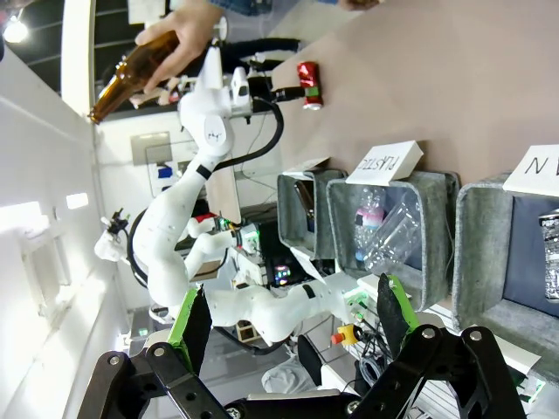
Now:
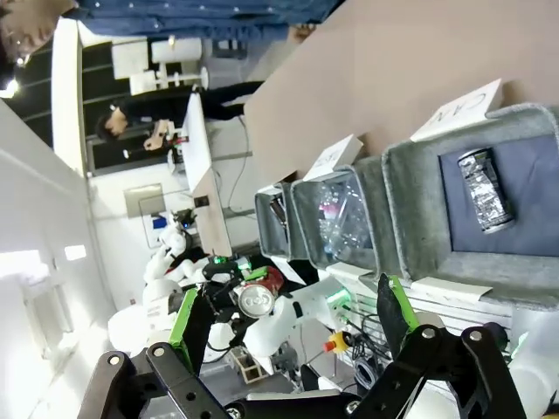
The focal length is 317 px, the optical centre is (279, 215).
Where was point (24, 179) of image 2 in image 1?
[27, 127]
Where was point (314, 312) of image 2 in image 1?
[329, 303]
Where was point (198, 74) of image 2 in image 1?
[217, 24]
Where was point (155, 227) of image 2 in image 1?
[160, 176]
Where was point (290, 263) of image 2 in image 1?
[313, 261]
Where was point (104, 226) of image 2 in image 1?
[108, 173]
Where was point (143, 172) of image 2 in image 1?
[152, 120]
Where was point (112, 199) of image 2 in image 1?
[118, 145]
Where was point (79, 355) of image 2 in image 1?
[76, 310]
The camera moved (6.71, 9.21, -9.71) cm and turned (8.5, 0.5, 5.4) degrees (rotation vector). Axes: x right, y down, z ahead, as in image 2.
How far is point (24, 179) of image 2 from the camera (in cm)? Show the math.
Match in image 1: (27, 127)
Lens distortion: too large to triangulate
Estimated depth ~ 244.9 cm
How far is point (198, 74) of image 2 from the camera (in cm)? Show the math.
Match in image 1: (217, 24)
Lens distortion: too large to triangulate
Estimated depth ~ 458.0 cm
